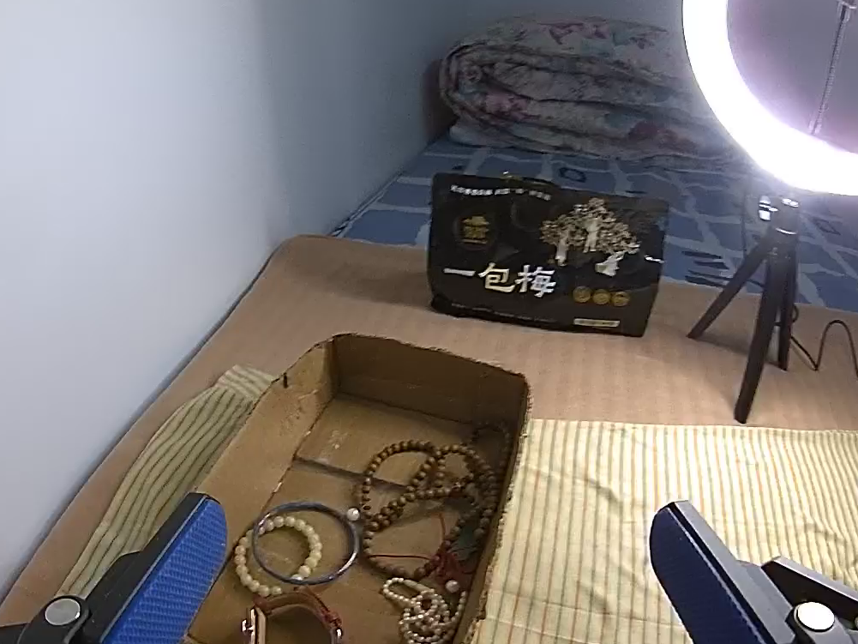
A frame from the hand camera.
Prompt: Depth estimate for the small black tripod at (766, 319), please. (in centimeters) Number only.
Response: 40.6

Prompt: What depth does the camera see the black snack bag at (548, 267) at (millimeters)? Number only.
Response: 511

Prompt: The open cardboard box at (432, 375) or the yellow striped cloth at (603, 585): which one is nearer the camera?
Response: yellow striped cloth

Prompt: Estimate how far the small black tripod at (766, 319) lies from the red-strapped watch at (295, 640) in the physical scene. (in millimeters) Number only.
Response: 451

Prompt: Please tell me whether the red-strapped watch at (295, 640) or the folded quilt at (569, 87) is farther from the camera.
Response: folded quilt

